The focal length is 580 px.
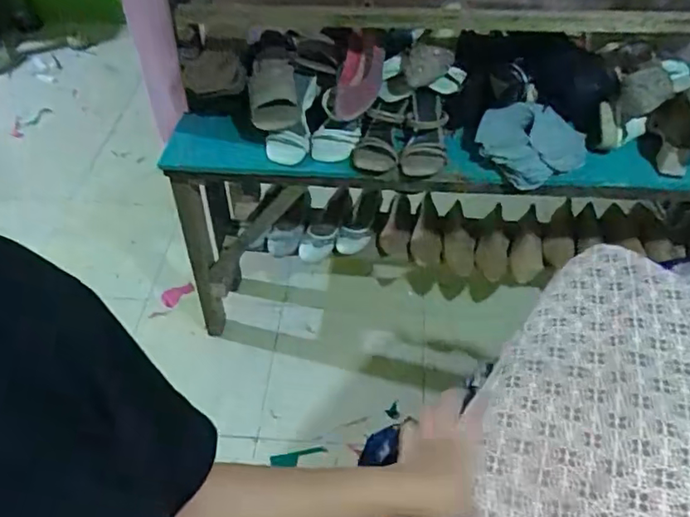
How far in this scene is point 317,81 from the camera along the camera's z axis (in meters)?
1.183

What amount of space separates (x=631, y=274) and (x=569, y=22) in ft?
1.634

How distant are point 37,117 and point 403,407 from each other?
1.646 m

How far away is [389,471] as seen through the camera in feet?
1.534

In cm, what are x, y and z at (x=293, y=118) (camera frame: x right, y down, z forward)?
(-9.8, -26.3, 109.7)

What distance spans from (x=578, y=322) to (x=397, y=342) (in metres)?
0.936

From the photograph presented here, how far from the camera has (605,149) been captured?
1.116 metres

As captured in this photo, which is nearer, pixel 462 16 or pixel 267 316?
pixel 462 16

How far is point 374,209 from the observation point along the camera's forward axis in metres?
1.610

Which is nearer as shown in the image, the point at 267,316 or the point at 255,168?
the point at 255,168

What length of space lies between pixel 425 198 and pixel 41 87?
5.093ft

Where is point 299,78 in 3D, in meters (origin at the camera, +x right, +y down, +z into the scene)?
(-0.089, -0.357, 1.151)

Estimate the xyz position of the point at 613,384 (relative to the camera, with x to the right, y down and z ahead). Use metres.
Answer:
(0.286, 0.135, 0.620)

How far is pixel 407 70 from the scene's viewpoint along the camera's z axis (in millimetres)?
1155

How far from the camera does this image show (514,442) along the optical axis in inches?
23.61

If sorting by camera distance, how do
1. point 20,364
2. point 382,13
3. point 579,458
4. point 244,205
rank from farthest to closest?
1. point 244,205
2. point 382,13
3. point 579,458
4. point 20,364

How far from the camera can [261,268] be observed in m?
1.811

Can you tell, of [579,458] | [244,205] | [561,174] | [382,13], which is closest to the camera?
[579,458]

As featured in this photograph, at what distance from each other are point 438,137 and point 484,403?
0.616 meters

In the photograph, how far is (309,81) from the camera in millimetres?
1147

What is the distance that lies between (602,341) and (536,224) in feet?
3.241

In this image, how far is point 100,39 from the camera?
2.247 meters

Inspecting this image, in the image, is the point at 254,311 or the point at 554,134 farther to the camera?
the point at 254,311
